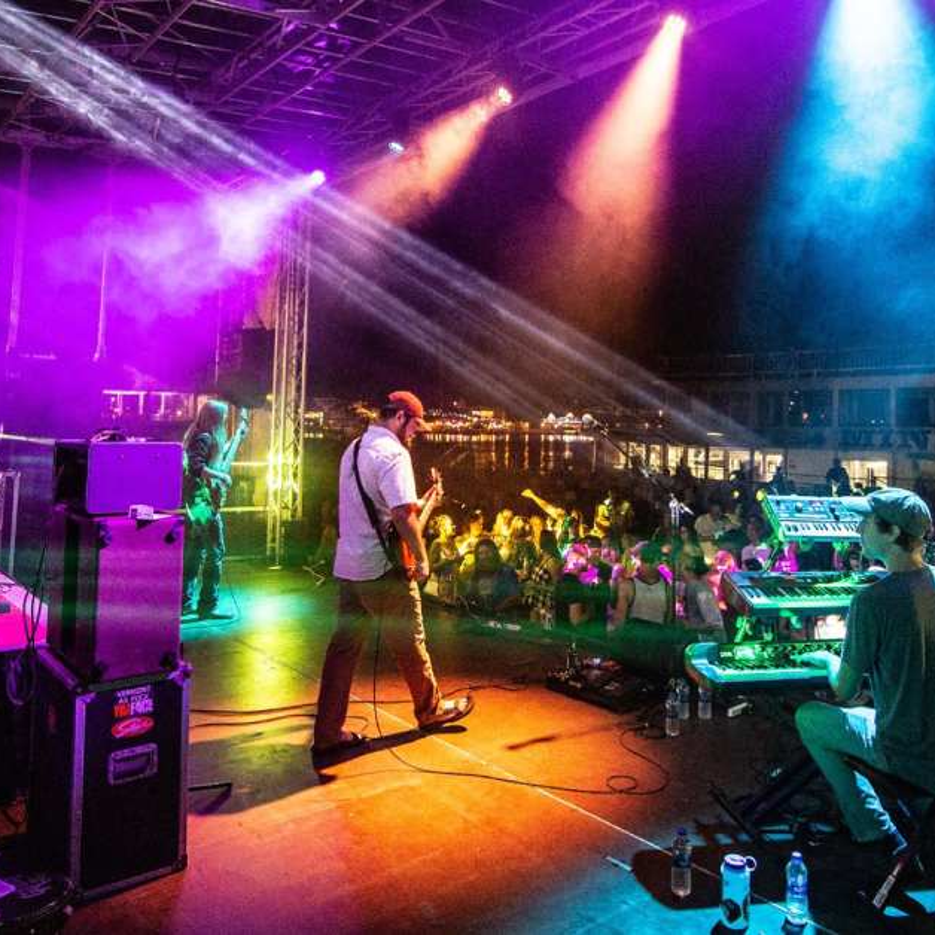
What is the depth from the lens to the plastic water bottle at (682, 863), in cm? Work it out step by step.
Edge pixels: (682, 827), (681, 900)
Physical size across the line of sight: about 30.8 cm
Apparent size = sqrt((682 - 681)^2 + (900 - 827)^2) = 73 px
Focal length: about 730 px
Depth = focal length * physical size / apparent size = 730 * 30.8 / 73 = 308.0 cm
